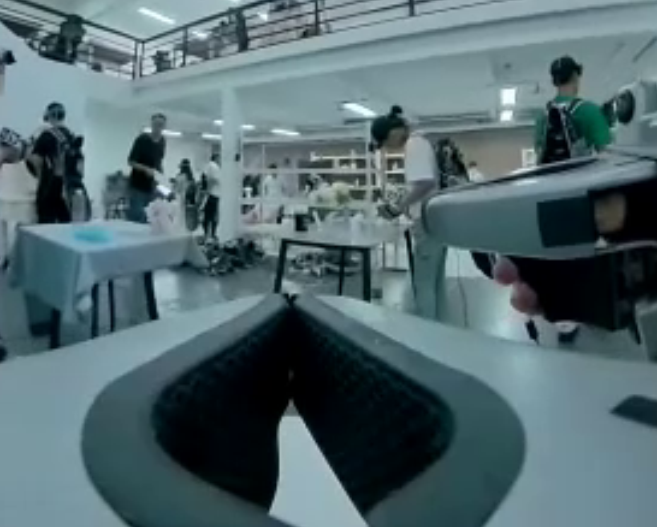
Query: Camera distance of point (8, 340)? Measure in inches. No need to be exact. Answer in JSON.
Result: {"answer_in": 78}
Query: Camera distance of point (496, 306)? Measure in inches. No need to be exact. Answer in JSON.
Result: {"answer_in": 131}
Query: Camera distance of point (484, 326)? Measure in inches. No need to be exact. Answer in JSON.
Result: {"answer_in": 116}
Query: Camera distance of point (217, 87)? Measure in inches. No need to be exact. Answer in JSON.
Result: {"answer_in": 192}
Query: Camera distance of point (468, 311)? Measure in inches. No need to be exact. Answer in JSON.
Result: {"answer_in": 127}
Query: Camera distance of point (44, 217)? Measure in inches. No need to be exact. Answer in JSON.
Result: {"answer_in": 119}
